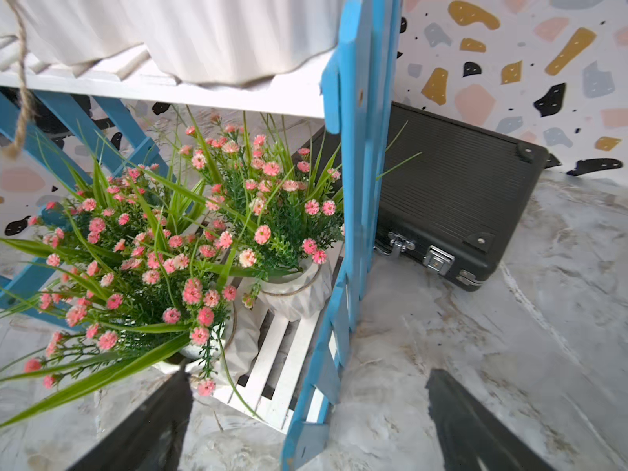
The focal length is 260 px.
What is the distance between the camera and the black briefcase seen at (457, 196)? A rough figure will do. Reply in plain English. It's roughly 322 mm from the lens.
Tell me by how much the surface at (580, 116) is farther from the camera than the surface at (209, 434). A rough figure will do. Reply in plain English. I'd say 79 mm.
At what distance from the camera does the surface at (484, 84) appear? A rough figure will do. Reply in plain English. 389 mm from the camera.
